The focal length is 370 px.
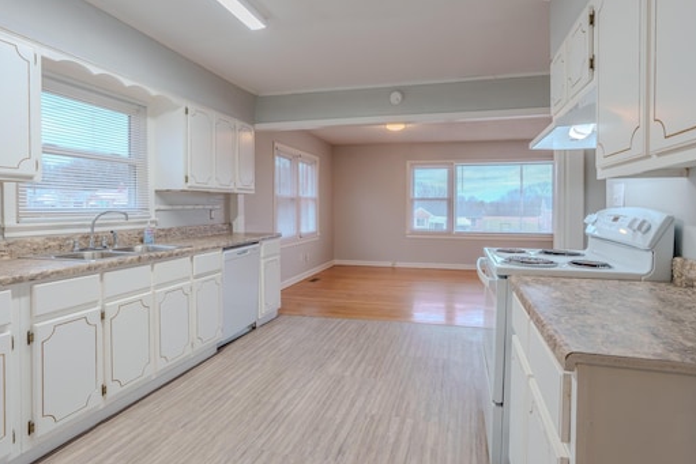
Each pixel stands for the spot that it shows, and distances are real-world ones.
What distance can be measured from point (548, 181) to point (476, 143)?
1436 millimetres

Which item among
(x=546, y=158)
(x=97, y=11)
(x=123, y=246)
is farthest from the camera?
(x=546, y=158)

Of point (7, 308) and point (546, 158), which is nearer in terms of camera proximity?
point (7, 308)

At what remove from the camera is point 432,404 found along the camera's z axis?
7.82 ft

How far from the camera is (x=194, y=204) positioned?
12.2 feet

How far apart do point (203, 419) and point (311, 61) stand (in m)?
2.90

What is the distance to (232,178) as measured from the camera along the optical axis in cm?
385

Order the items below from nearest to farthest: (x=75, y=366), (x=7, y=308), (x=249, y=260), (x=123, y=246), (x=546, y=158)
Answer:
(x=7, y=308)
(x=75, y=366)
(x=123, y=246)
(x=249, y=260)
(x=546, y=158)

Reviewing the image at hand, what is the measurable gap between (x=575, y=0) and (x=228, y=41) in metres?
2.44

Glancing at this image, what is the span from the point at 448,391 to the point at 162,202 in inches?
110

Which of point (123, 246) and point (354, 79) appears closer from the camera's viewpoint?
point (123, 246)

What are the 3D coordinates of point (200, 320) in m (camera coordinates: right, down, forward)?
(-1.12, 0.66, 2.92)

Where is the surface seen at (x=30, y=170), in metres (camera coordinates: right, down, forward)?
(-1.70, -0.34, 2.04)

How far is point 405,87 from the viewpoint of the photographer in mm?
3858

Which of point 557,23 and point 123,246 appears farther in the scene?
point 123,246

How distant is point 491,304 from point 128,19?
3.04m

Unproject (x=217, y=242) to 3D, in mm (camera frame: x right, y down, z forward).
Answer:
(-1098, 83, 3192)

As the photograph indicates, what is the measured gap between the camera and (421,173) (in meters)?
7.18

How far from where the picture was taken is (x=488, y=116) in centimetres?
365

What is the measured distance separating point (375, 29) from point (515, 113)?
1713 millimetres

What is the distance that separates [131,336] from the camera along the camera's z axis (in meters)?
2.33

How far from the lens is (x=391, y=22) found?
2.61 metres

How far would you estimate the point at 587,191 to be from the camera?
9.21 ft
